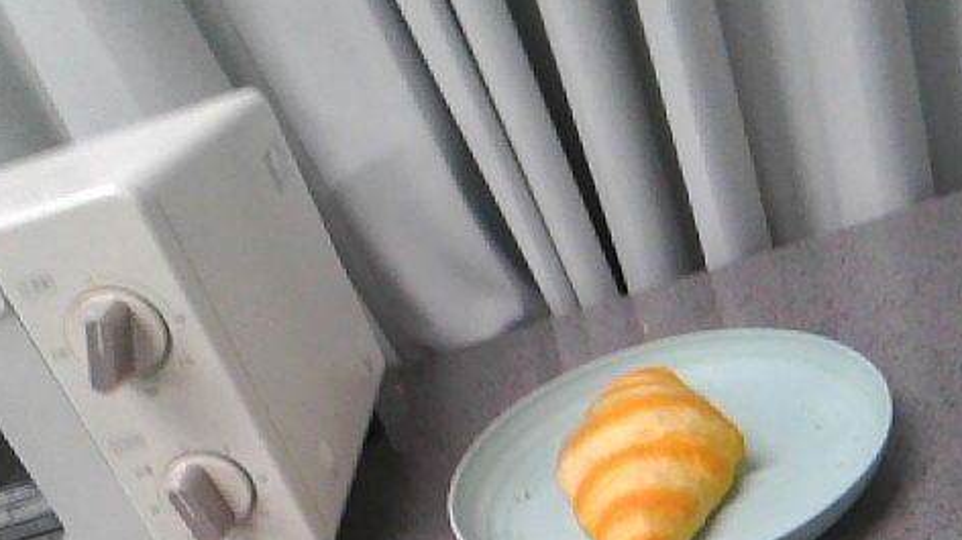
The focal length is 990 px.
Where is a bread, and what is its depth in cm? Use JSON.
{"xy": [649, 465], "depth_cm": 40.3}
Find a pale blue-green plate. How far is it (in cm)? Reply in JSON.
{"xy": [808, 400], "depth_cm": 47.2}
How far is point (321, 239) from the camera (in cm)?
55.1
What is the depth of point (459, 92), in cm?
63.1
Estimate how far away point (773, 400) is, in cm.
48.3
